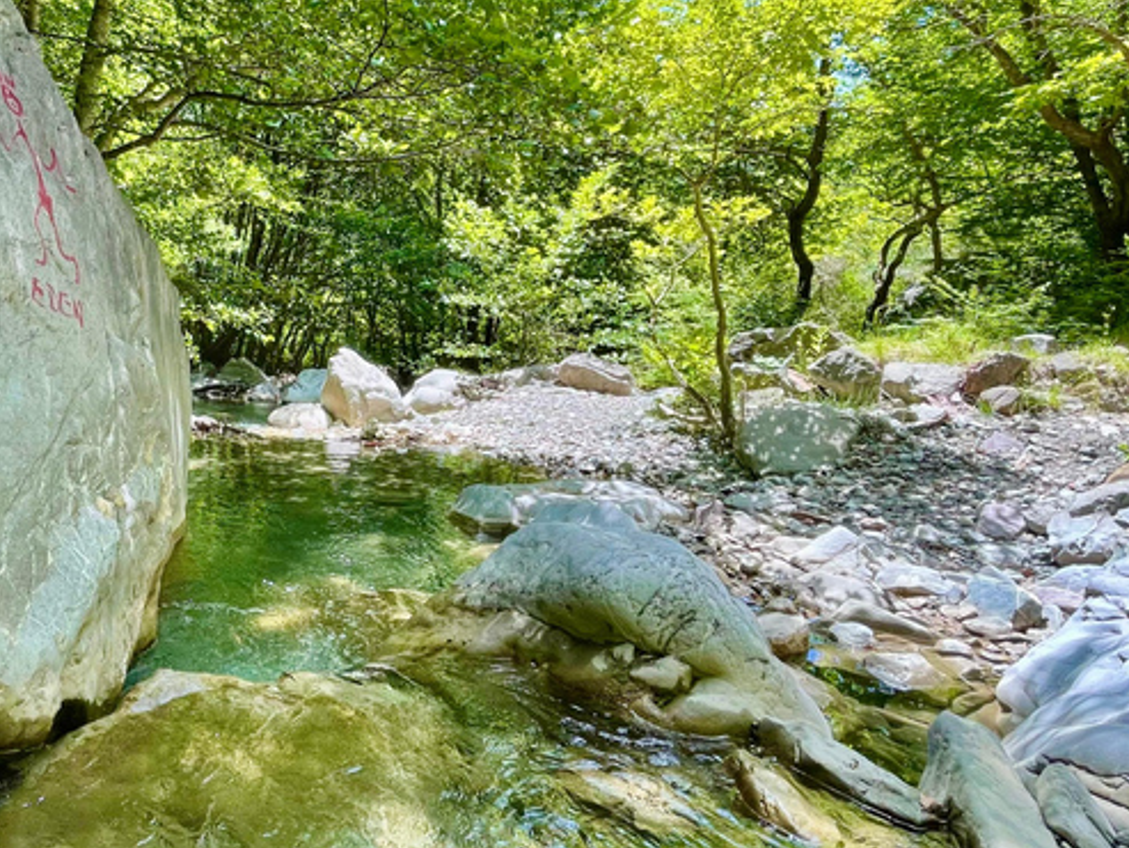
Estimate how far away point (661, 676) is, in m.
3.625
